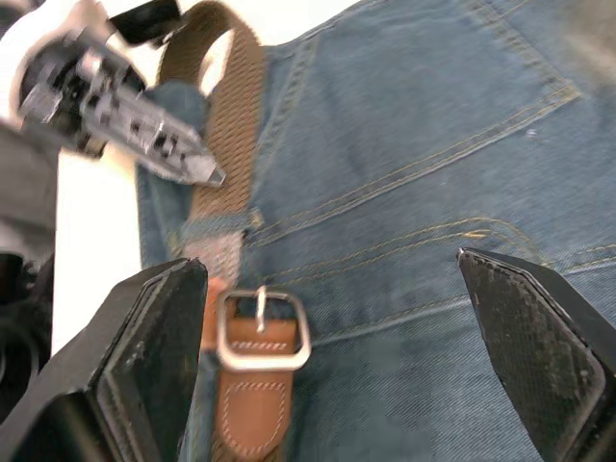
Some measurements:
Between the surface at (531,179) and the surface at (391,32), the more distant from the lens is the surface at (391,32).
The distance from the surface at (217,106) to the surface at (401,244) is 149 mm.
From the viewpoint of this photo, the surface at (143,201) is 229 mm away.
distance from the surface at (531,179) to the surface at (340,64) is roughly 154 mm
